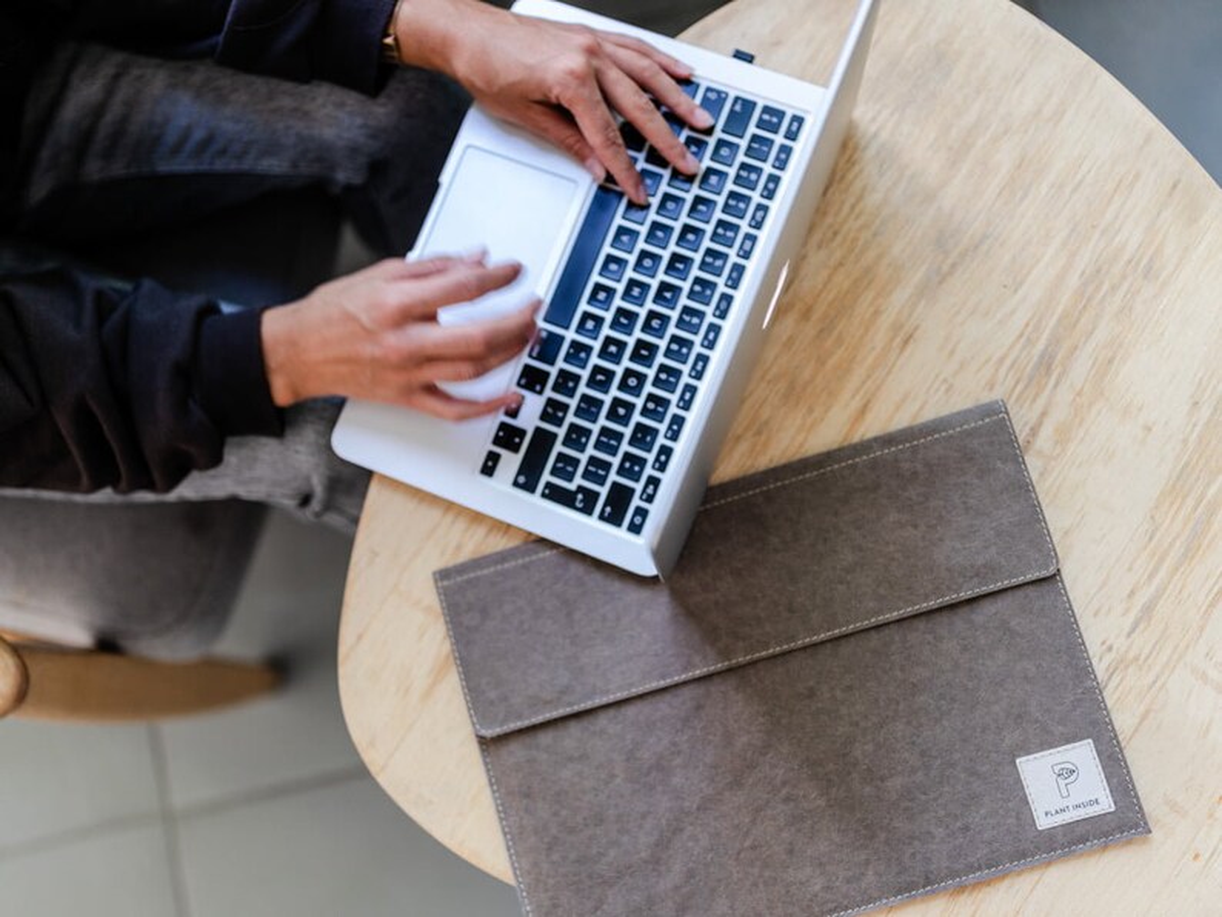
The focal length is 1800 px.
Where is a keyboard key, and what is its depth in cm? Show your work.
Pixel: (582, 256)
Edge pixels: (554, 325), (610, 190)
Size in pixels = sqrt((610 - 554)**2 + (325 - 190)**2) = 146 px
True size ~ 8.6 cm
Distance from the camera = focal length * true size / size in pixels = 1800 * 8.6 / 146 = 106.0 cm
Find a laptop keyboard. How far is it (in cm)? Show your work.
Pixel: (644, 316)
Edge pixels: (551, 500), (748, 97)
Size in pixels = sqrt((748 - 551)**2 + (500 - 97)**2) = 449 px
True size ~ 26.2 cm
Distance from the camera = focal length * true size / size in pixels = 1800 * 26.2 / 449 = 105.0 cm
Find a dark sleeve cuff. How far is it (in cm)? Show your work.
Pixel: (236, 376)
Edge pixels: (222, 313), (248, 434)
Size in pixels = sqrt((248 - 222)**2 + (434 - 313)**2) = 124 px
True size ~ 7.6 cm
Distance from the camera = focal length * true size / size in pixels = 1800 * 7.6 / 124 = 110.3 cm
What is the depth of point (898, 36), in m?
1.118
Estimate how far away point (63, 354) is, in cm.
107.2
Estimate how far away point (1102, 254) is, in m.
1.083
